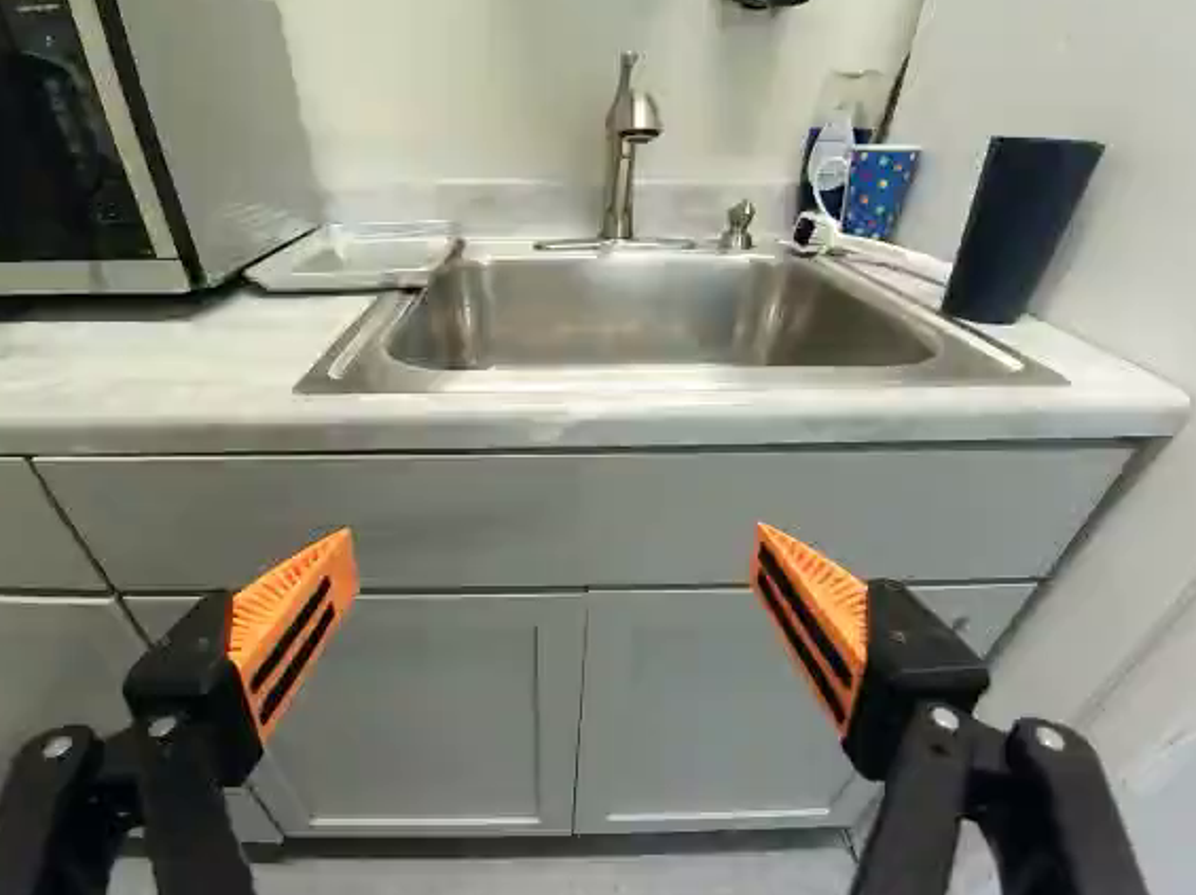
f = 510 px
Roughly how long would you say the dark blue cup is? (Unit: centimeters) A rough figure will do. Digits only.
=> 17
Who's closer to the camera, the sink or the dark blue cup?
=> dark blue cup
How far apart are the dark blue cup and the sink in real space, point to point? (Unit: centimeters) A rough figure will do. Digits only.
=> 44
